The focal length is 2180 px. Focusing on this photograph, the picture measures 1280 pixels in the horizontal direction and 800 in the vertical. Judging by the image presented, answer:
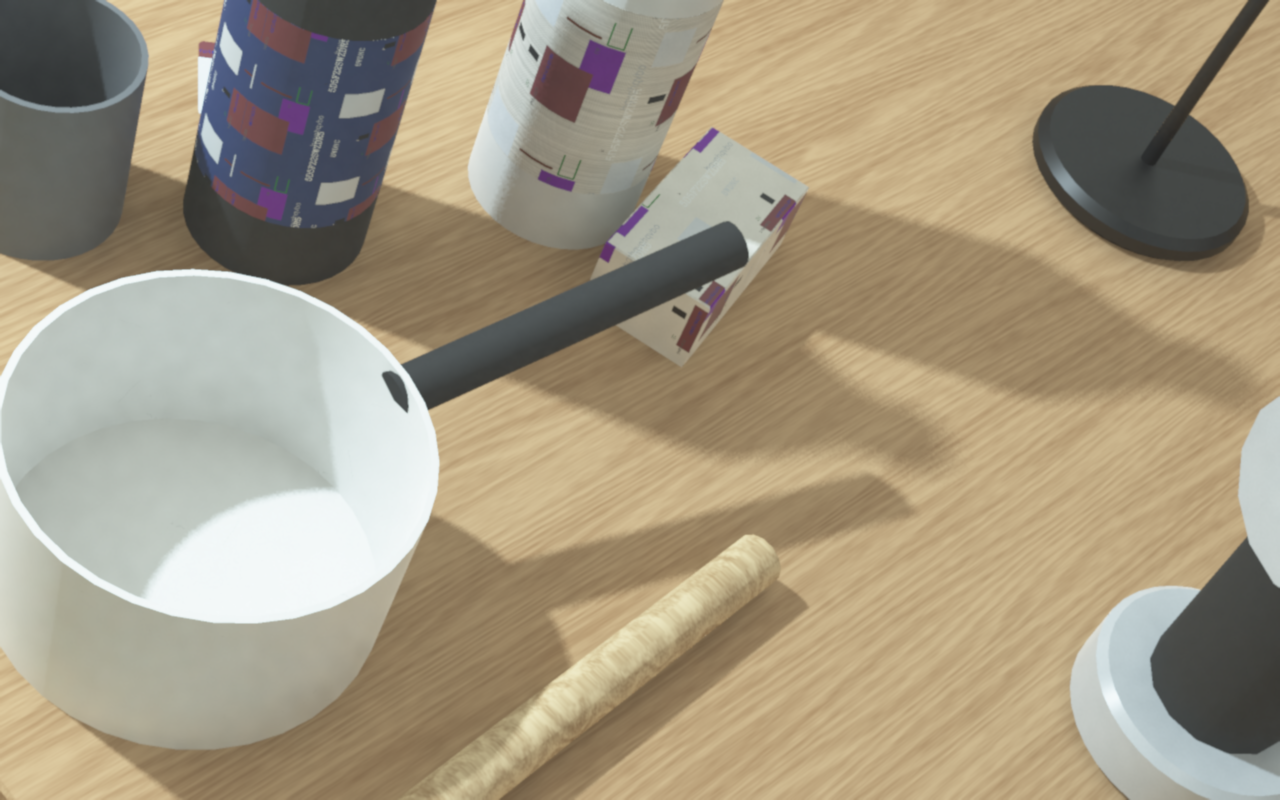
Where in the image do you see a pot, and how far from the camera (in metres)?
(240, 487), 0.935 metres

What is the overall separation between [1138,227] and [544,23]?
39.0 cm

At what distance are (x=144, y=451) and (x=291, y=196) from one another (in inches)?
5.25

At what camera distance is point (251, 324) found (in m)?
0.91

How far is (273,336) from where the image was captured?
91.0cm

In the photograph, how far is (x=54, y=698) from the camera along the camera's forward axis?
2.774 ft

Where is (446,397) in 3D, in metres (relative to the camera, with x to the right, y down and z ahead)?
(-0.079, -0.001, 0.891)

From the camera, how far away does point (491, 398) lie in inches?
39.94

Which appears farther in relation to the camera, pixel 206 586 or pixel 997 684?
pixel 997 684

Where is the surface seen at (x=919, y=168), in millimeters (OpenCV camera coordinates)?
(156, -129, 1215)

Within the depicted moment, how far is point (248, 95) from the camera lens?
37.02 inches

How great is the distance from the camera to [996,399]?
111.6 cm

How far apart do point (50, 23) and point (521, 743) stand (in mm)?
391

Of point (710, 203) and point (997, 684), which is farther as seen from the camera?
point (710, 203)

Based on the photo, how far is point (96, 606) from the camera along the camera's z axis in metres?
0.79

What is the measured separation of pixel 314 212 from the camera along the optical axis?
98.6 cm

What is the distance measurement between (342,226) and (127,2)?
0.666ft

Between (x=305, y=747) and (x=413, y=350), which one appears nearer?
(x=305, y=747)
